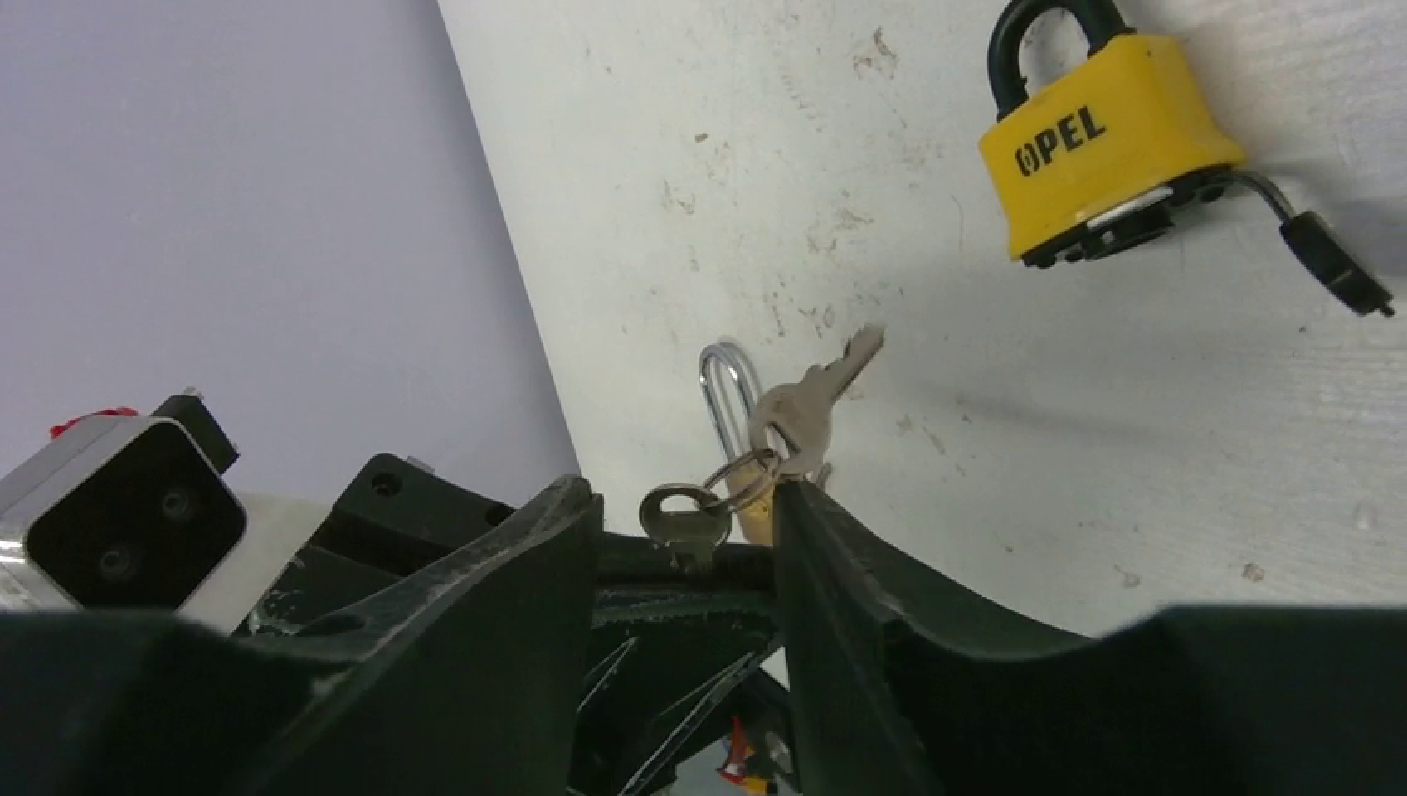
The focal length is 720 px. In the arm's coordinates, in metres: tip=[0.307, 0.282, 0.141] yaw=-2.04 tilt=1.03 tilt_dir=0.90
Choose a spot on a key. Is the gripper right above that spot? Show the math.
Key: pixel (686, 531)
Where the gripper would land: (1085, 306)
Error right in the picture: about 0.002 m
Error up in the picture: about -0.013 m
Picture right, in the arm's axes = (cos(yaw), sin(yaw)) = (cos(-2.04), sin(-2.04)) = (-0.452, -0.892)
Picture up, in the arm's axes = (-sin(yaw), cos(yaw)) = (0.892, -0.452)
Move = error right * picture right + error up * picture up = 0.002 * (-0.452, -0.892) + (-0.013) * (0.892, -0.452) = (-0.013, 0.004) m
New position = tip + move = (0.307, 0.282) + (-0.013, 0.004) = (0.294, 0.286) m
Length of the move = sqrt((-0.013)^2 + 0.004^2) = 0.014 m
Lined up (within 0.02 m)? 0.014 < 0.02, so yes
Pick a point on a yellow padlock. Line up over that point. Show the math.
Yellow padlock: pixel (1105, 150)
Where the gripper would land: (1085, 306)
Error right in the picture: about 0.003 m
Error up in the picture: about 0.051 m
Picture right, in the arm's axes = (cos(yaw), sin(yaw)) = (cos(-2.04), sin(-2.04)) = (-0.452, -0.892)
Picture up, in the arm's axes = (-sin(yaw), cos(yaw)) = (0.892, -0.452)
Move = error right * picture right + error up * picture up = 0.003 * (-0.452, -0.892) + 0.051 * (0.892, -0.452) = (0.044, -0.026) m
New position = tip + move = (0.307, 0.282) + (0.044, -0.026) = (0.351, 0.256) m
Length of the move = sqrt(0.044^2 + (-0.026)^2) = 0.051 m
Lined up before moving (within 0.02 m)? 0.051 >= 0.02, so no
